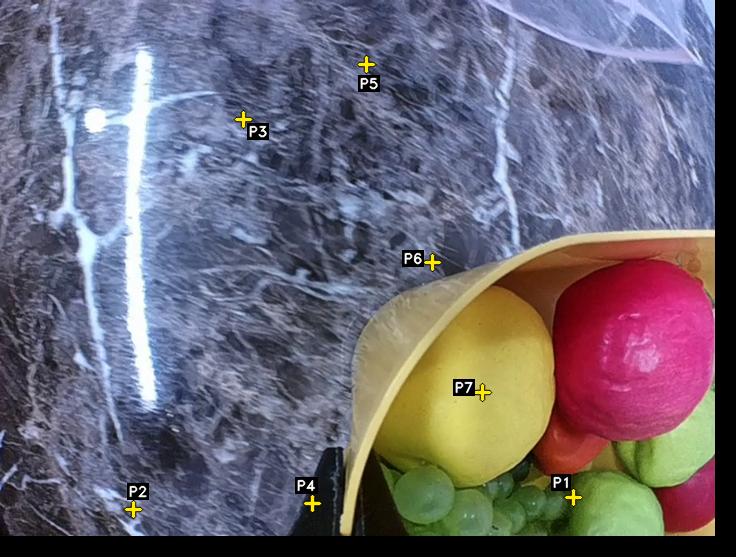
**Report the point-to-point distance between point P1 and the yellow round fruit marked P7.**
Best guess: 11.7 cm.

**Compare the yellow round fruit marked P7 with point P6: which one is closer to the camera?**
the yellow round fruit marked P7

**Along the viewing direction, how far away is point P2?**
Roughly 15.8 cm from the viewpoint.

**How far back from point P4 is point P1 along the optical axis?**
I'd say 8.0 cm.

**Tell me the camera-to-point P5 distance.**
18.2 cm, roughly.

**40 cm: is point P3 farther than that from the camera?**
No.

